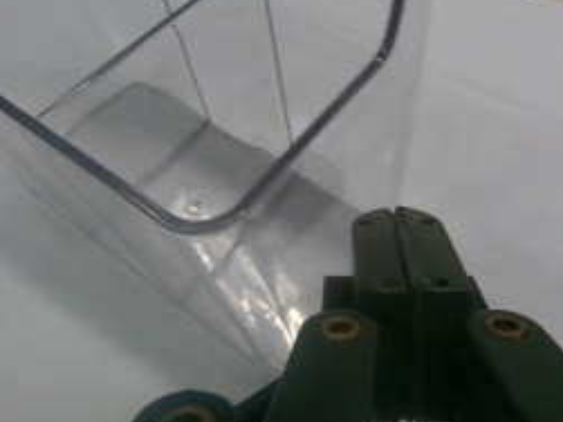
Input: Given the organiser box at <178, 144> and point <301, 364>, return the one closer to the camera.
Output: point <301, 364>
Input: Find the distance between point <124, 153> and the camera.
Output: around 18.8 centimeters
Input: At what distance from the camera does point <413, 77> appear?
Output: around 19.1 centimeters
